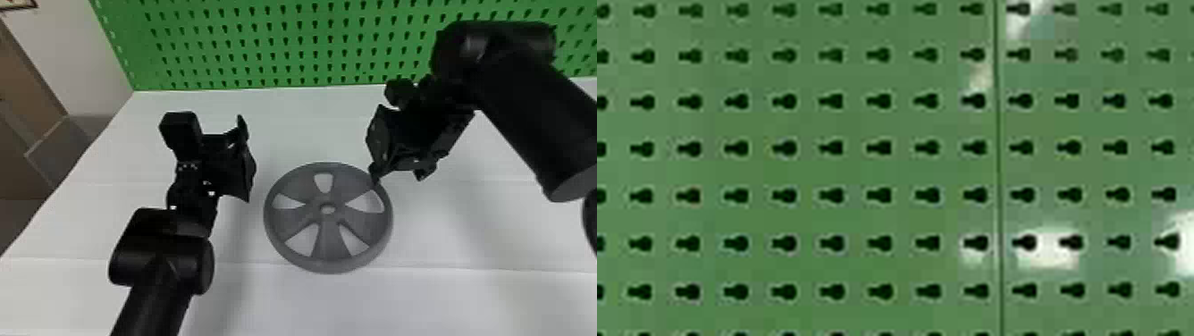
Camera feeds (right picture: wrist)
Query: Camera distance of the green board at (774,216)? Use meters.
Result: Looks like 0.667 meters.
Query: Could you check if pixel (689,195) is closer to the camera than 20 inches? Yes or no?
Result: No
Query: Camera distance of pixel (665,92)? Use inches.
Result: Somewhere near 26.5 inches.
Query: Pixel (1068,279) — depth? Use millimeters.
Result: Close to 693 millimeters.
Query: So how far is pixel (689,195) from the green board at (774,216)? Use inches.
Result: My estimate is 3.7 inches.
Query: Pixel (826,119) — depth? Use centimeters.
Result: It's about 68.7 centimeters away.
